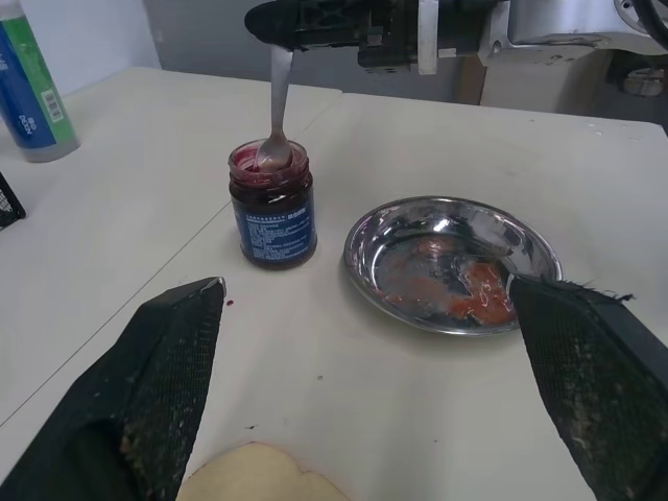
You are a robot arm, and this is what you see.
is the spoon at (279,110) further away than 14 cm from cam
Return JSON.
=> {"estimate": true}
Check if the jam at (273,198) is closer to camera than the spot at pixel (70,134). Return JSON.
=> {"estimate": true}
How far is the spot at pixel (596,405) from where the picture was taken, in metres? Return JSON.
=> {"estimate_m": 0.068}
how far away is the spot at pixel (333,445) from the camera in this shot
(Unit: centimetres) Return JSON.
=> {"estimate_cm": 20.3}
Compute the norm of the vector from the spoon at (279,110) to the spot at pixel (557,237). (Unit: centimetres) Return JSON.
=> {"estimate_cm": 23.7}
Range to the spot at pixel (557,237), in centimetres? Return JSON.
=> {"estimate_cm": 32.6}
